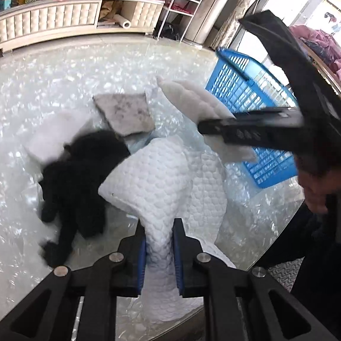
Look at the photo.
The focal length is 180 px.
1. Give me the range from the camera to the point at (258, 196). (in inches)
11.9 inches or so.
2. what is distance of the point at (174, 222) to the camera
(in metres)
0.107 metres.
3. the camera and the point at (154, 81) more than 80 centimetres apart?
No.
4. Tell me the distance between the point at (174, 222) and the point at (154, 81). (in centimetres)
32.5 centimetres or so.
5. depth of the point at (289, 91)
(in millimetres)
About 292 millimetres.
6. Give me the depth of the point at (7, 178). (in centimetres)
I'd estimate 15.9 centimetres.
